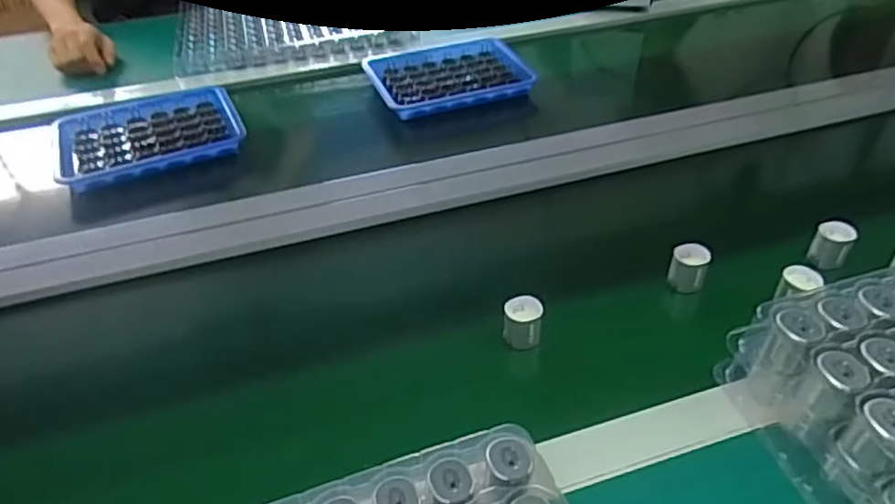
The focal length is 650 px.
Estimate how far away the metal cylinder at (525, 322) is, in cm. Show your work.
Endpoints: (523, 294), (523, 350)
Actual size ≈ 4.6 cm
Size in pixels = 350 − 294 = 56 px
Depth = focal length × actual size / size in pixels = 650 × 4.6 / 56 = 53.4 cm
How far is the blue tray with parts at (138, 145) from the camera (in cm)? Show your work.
Endpoints: (53, 172), (243, 122)
Actual size ≈ 25.0 cm
Size in pixels = √((243 − 53)² + (172 − 122)²) = 196 px
Depth = focal length × actual size / size in pixels = 650 × 25.0 / 196 = 82.9 cm
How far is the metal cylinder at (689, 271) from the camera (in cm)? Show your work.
Endpoints: (689, 242), (689, 293)
Actual size ≈ 4.6 cm
Size in pixels = 293 − 242 = 51 px
Depth = focal length × actual size / size in pixels = 650 × 4.6 / 51 = 58.6 cm
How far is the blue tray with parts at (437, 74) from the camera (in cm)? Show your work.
Endpoints: (376, 90), (526, 65)
Actual size ≈ 22.3 cm
Size in pixels = √((526 − 376)² + (90 − 65)²) = 152 px
Depth = focal length × actual size / size in pixels = 650 × 22.3 / 152 = 95.4 cm
